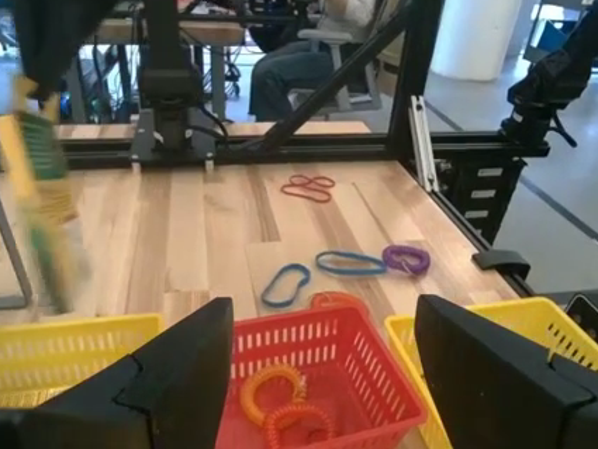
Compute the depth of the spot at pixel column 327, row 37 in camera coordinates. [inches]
Somewhere near 84 in.
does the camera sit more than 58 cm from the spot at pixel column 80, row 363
No
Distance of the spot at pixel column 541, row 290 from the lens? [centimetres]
The camera is 183 cm from the spot at pixel column 541, row 290.
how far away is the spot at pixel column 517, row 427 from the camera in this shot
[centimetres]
Around 7 cm.
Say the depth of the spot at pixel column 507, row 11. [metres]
Its depth is about 3.73 m.
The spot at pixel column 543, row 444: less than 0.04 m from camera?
No
